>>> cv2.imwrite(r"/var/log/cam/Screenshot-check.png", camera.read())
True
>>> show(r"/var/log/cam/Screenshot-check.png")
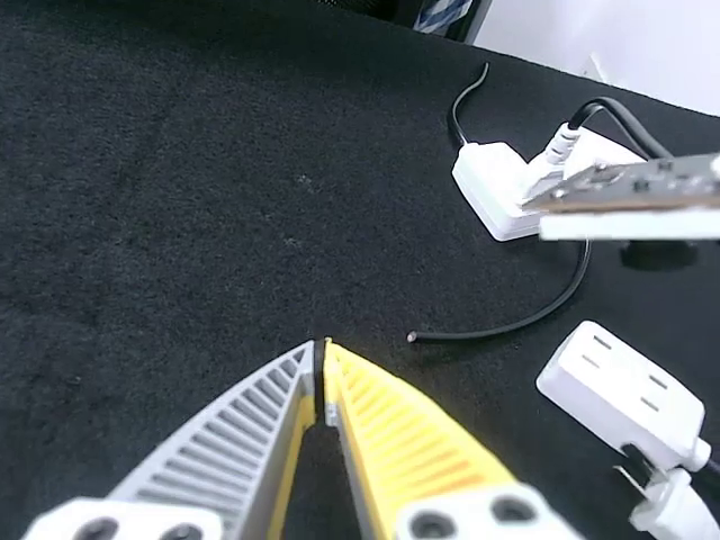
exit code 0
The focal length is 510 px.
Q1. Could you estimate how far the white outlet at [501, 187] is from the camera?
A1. Approx. 23.0 centimeters

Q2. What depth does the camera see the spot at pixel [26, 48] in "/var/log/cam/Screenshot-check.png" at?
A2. Approx. 24.2 centimeters

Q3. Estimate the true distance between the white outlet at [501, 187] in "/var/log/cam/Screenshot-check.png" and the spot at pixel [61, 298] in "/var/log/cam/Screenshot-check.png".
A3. Approx. 18.0 centimeters

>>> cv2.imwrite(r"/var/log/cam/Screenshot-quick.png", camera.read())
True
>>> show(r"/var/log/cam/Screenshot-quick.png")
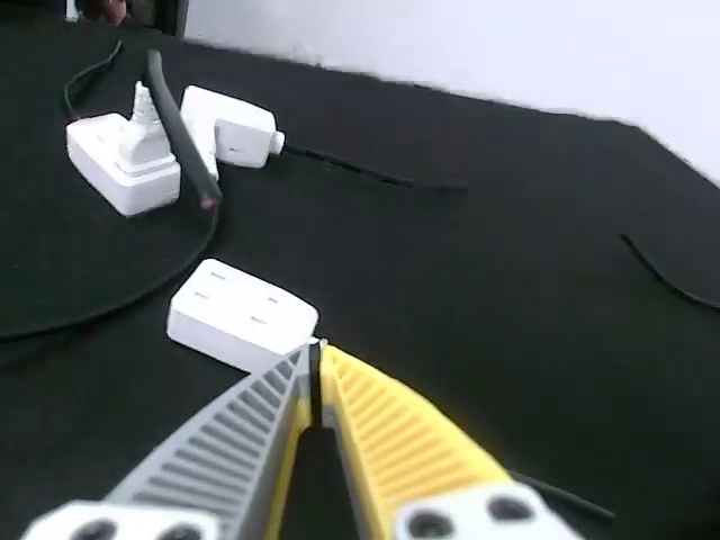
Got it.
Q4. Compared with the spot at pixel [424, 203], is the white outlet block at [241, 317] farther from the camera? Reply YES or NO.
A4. NO

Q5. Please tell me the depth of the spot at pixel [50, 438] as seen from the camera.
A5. Approx. 15.3 centimeters

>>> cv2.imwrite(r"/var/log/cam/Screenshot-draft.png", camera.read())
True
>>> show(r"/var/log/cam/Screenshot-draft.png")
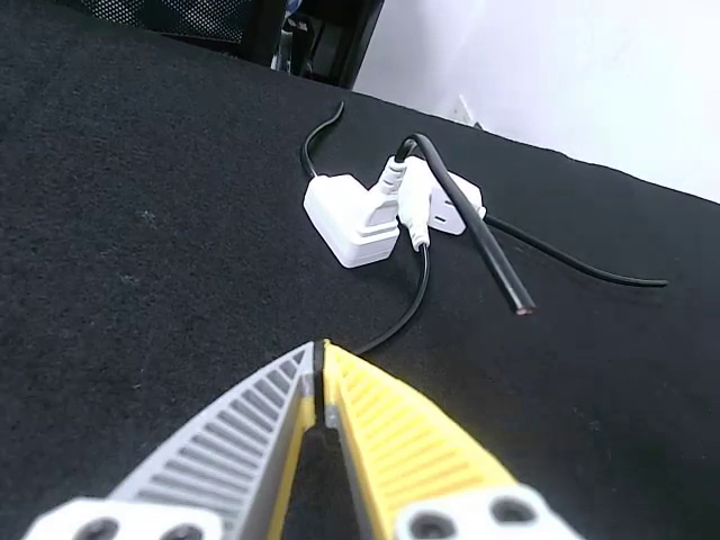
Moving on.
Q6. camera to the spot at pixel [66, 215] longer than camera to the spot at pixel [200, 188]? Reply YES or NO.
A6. NO

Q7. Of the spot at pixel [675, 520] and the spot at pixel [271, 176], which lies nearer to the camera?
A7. The spot at pixel [675, 520]

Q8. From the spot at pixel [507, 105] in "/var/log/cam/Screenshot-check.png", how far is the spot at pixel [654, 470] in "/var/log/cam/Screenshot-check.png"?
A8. Approx. 22.8 centimeters

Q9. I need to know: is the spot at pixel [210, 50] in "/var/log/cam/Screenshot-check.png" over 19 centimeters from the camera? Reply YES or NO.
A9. YES

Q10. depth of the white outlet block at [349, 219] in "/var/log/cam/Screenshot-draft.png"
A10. Approx. 24.1 centimeters

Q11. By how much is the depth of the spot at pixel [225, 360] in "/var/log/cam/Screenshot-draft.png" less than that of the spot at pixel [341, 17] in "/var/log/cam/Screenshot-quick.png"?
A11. 118.9 centimeters

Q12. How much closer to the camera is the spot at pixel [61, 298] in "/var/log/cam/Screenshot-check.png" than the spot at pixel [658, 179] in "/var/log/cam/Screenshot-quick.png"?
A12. 33.6 centimeters

